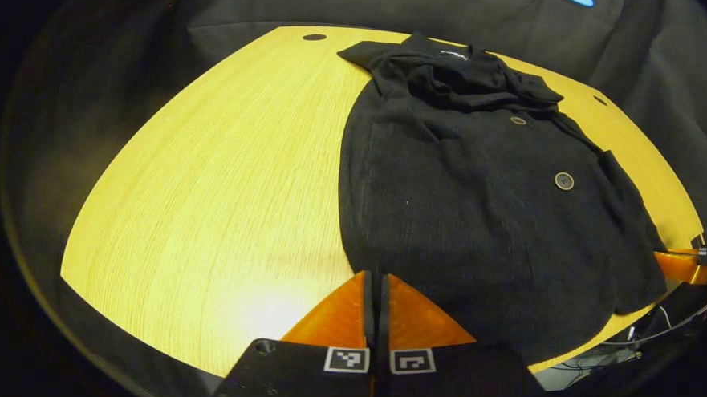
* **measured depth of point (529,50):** 54 centimeters.
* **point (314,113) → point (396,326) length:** 23 centimeters.
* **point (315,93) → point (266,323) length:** 27 centimeters.
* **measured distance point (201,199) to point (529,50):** 94 centimeters.
